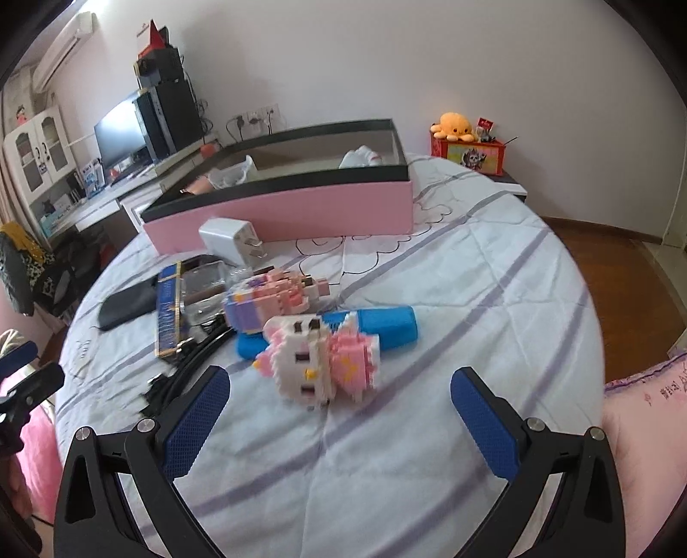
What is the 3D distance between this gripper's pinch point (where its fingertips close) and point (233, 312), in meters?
0.064

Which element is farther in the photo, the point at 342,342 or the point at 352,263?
the point at 352,263

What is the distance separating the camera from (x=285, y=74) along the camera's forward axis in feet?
2.960

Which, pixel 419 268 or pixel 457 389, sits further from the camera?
pixel 419 268

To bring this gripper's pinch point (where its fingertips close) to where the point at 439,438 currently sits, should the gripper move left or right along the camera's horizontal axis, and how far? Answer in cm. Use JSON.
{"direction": "right", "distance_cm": 4.3}

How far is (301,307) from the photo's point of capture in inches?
5.39

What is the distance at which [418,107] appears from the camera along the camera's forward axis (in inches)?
38.48

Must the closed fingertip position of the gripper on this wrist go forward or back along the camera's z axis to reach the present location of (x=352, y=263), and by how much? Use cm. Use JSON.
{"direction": "forward", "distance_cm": 6.0}

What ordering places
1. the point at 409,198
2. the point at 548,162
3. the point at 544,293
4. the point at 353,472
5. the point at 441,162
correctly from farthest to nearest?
the point at 548,162
the point at 441,162
the point at 409,198
the point at 544,293
the point at 353,472

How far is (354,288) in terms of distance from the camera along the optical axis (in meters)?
0.171

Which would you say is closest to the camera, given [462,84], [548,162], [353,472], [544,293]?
[353,472]

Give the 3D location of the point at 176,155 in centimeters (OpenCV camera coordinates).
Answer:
(-69.1, -59.5, 86.3)

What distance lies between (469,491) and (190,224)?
0.943 ft

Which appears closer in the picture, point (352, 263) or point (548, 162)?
point (352, 263)

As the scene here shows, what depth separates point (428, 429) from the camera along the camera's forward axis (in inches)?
3.97

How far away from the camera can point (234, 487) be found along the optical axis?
0.091m

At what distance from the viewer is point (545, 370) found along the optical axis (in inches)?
4.09

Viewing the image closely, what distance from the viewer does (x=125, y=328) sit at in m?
0.179

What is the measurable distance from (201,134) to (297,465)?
4.790ft

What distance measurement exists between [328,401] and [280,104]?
135.3cm

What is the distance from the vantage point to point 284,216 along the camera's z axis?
0.209 m

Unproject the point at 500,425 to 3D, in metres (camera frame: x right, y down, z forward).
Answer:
(0.050, 0.041, 0.064)

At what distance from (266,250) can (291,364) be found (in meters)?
0.137

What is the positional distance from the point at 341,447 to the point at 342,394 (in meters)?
0.027

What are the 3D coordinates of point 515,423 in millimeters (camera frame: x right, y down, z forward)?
(56, 40, 62)

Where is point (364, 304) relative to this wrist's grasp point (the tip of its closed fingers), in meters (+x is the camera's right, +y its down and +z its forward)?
(0.015, -0.030, 0.030)

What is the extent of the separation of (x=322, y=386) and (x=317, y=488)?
0.047m
